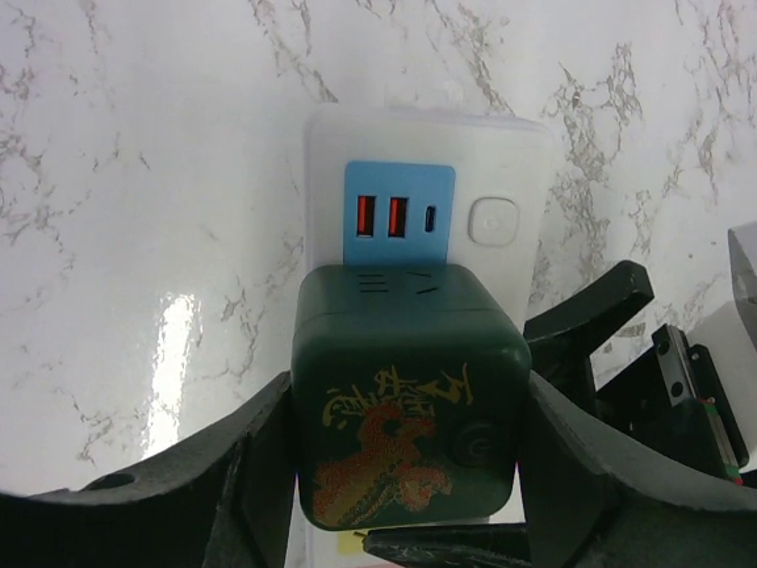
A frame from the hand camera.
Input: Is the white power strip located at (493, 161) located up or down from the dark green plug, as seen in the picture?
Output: up
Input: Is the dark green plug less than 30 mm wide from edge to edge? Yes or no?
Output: No
